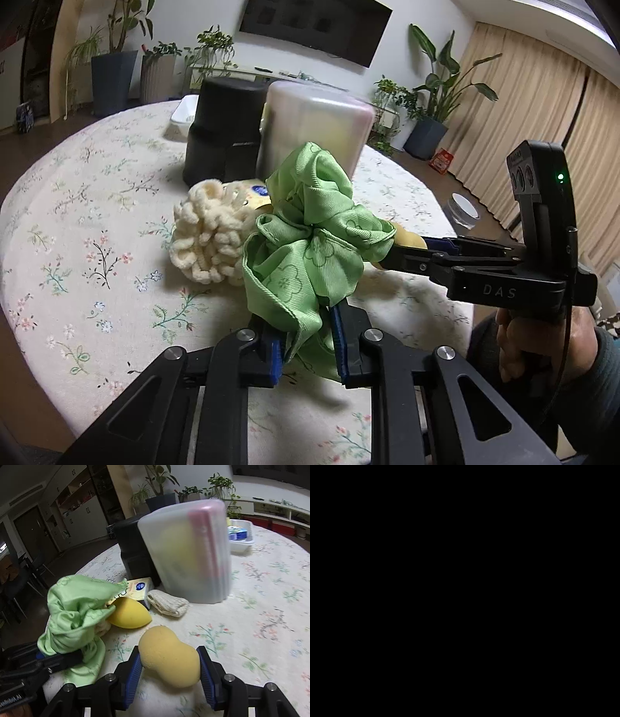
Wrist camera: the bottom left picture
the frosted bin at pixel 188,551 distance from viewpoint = 0.158 metres.
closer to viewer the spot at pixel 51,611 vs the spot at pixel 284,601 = The spot at pixel 51,611.
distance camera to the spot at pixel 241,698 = 0.047 metres.
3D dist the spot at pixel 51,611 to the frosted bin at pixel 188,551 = 0.151 metres.
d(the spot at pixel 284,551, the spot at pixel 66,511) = 4.334 metres.
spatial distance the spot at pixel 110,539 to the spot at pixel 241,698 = 2.966 metres.
